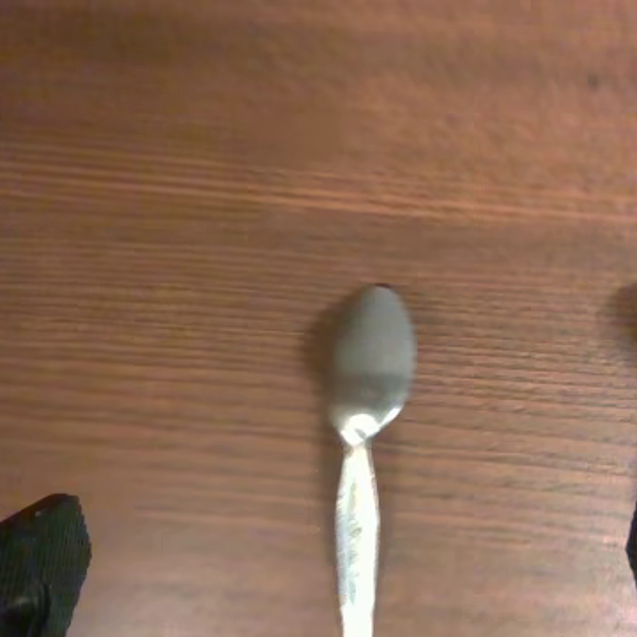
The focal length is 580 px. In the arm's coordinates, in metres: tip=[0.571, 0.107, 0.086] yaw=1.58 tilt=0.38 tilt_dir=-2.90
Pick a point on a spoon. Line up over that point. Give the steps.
Spoon: pixel (374, 351)
Where the gripper would land: (384, 408)
Gap right in the image ≈ -0.004 m
Gap up in the image ≈ 0.018 m
Image right, in the arm's axes = (cos(yaw), sin(yaw)) = (cos(1.58), sin(1.58)) = (-0.009, 1.000)
Image up, in the arm's axes = (-sin(yaw), cos(yaw)) = (-1.000, -0.009)
Move = gap right * image right + gap up * image up = -0.004 * (-0.009, 1.000) + 0.018 * (-1.000, -0.009) = (-0.018, -0.004) m
New position = tip + move = (0.571, 0.107) + (-0.018, -0.004) = (0.553, 0.103) m
Distance to move = sqrt((-0.018)^2 + (-0.004)^2) = 0.018 m
Already lined up (within 0.02 m)? 0.018 < 0.02, so yes
